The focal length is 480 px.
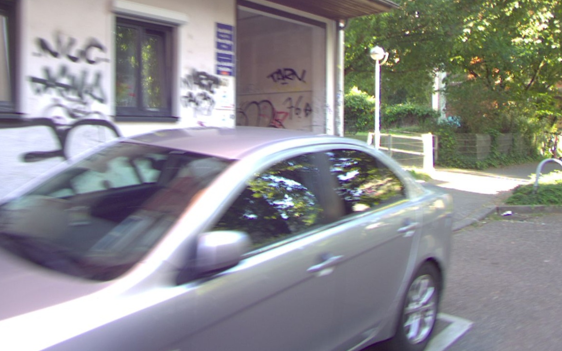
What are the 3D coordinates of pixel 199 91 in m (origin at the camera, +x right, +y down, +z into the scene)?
(-1.20, -1.18, 6.88)

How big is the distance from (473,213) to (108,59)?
6.69 m

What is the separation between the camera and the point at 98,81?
5553 millimetres

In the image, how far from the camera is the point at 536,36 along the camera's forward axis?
13083 mm

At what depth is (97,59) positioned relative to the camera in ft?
18.0

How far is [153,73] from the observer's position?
22.4 feet

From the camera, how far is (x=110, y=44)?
18.5 feet

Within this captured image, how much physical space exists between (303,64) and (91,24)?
17.0 ft

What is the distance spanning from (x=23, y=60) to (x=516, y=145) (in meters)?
19.1

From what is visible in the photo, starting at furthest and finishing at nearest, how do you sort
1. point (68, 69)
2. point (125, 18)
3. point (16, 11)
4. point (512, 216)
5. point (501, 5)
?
point (501, 5)
point (512, 216)
point (125, 18)
point (68, 69)
point (16, 11)

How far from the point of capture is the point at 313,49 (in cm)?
960

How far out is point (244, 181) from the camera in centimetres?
426

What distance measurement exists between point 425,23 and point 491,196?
471 inches

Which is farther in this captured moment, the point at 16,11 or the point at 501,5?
the point at 501,5

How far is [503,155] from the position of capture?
61.0 feet

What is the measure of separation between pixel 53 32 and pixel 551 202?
30.0 feet

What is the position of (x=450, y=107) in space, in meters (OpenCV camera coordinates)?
(5.78, -2.33, 17.61)

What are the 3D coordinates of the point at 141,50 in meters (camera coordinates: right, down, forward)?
(-1.99, -1.72, 6.55)

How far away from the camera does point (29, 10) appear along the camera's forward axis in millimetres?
4837

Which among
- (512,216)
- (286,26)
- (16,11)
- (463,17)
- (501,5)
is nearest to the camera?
(16,11)

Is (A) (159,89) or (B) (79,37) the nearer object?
(B) (79,37)

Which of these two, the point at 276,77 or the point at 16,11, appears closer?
the point at 16,11

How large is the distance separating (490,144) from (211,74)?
13930 millimetres
